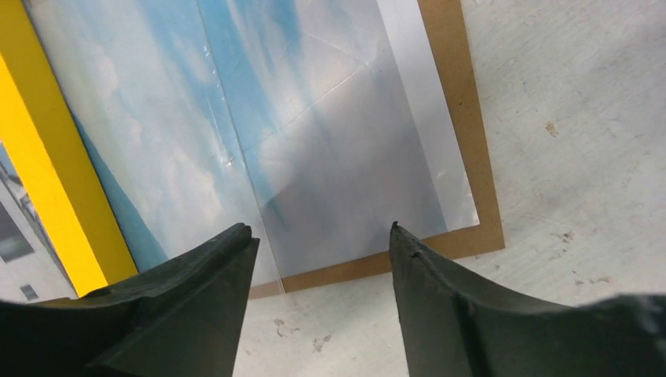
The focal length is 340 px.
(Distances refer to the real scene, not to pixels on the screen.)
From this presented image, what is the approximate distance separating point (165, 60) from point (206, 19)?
1.05 inches

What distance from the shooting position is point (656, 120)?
13.7 cm

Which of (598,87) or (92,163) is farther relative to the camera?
(92,163)

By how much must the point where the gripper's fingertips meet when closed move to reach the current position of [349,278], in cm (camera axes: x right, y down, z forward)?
(1.5, 2.7, 2.5)

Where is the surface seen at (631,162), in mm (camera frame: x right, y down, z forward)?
(128, -13, 143)

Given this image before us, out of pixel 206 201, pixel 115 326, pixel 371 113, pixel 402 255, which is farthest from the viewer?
pixel 206 201

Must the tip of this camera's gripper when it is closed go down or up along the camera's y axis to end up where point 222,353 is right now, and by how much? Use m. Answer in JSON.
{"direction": "down", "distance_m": 0.036}

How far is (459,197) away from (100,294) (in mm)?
137

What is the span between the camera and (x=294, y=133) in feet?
0.504

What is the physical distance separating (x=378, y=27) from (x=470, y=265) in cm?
11.7

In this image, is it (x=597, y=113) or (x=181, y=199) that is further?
(x=181, y=199)

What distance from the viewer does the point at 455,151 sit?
0.148 meters

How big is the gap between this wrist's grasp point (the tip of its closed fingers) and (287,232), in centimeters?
2.6

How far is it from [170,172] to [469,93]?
0.467ft

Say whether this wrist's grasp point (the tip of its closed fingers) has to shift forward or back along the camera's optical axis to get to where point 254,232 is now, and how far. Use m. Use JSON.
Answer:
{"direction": "forward", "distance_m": 0.022}

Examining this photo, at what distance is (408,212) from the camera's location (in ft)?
0.522

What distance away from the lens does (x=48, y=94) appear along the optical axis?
6.03 inches

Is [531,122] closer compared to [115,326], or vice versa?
[115,326]

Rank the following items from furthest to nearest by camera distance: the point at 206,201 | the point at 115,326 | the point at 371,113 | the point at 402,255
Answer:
1. the point at 206,201
2. the point at 371,113
3. the point at 402,255
4. the point at 115,326

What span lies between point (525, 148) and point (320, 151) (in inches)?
3.51

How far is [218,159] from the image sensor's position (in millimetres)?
162

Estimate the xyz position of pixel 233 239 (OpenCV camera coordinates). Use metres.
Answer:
(-0.035, 0.017, 0.122)

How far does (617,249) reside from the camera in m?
0.155

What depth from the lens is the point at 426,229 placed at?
6.34 inches

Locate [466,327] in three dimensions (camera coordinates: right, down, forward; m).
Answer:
(0.026, 0.026, 0.065)

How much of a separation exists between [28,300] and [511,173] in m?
0.279

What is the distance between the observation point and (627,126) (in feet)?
0.456
